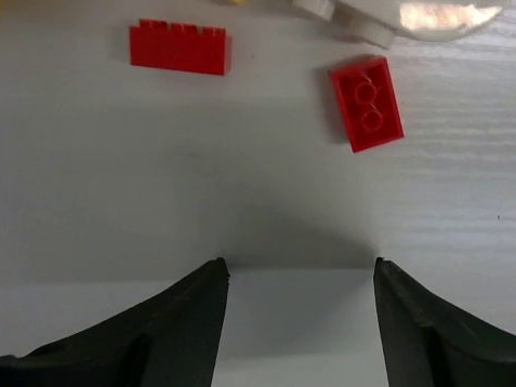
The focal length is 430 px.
The gap from the gripper tips to the red lego near (182, 48) is around 7.9 cm.
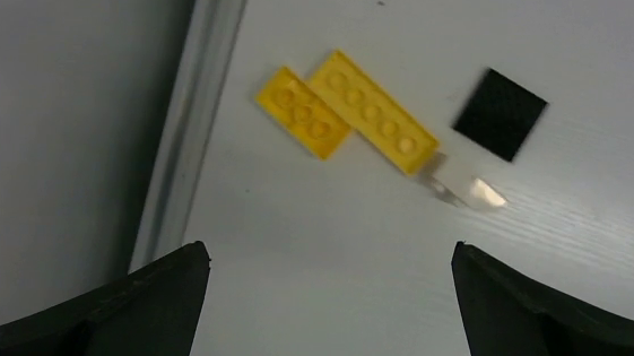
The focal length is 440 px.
The gap from the gripper tips to the black square lego near (501, 112) is around 20.5 cm.
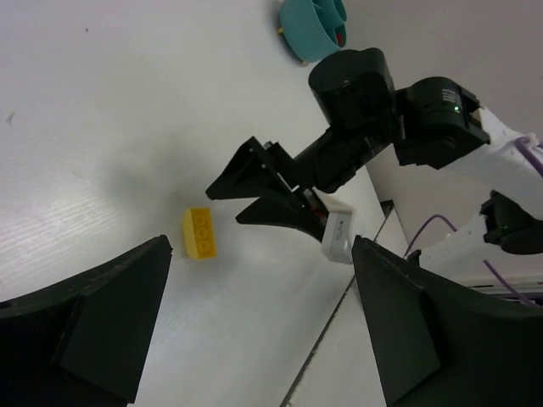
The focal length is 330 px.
The gap from the gripper tips to the long yellow lego near (200, 246) is around 26.6 cm.
